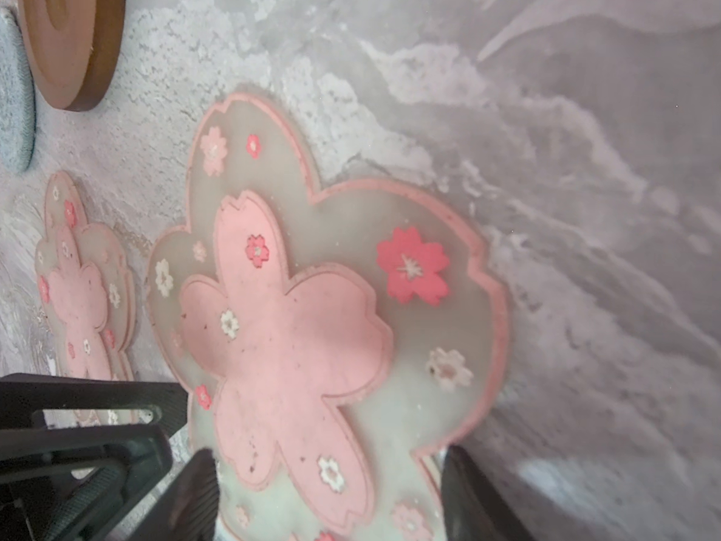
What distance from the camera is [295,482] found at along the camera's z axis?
14.0 cm

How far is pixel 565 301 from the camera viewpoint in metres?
0.081

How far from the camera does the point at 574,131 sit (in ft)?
0.243

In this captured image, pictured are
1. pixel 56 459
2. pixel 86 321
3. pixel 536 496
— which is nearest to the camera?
pixel 536 496

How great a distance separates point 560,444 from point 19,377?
0.642 ft

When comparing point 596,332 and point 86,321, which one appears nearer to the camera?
point 596,332

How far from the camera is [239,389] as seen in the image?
151 millimetres

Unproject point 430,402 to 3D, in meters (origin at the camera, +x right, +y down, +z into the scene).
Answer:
(0.016, 0.029, 0.103)

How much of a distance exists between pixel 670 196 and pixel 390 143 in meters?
0.053

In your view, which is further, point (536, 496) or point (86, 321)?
point (86, 321)

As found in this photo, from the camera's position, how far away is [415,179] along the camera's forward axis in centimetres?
9.4

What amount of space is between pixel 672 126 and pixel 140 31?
17.7 cm

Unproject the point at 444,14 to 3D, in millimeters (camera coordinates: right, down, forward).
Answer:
(17, -50, 83)

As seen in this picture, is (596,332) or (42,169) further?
(42,169)

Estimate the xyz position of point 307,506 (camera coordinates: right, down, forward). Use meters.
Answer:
(-0.018, 0.071, 0.139)

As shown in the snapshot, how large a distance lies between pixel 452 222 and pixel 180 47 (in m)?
0.118

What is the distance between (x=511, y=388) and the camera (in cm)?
9.0

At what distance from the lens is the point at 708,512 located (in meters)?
0.075

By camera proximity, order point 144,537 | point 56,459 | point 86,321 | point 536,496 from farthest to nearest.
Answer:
point 86,321, point 56,459, point 536,496, point 144,537

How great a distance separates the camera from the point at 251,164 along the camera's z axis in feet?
0.413

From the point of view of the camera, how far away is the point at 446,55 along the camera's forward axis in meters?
0.084

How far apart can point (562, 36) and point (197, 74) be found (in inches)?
4.53

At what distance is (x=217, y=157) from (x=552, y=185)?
4.12 inches
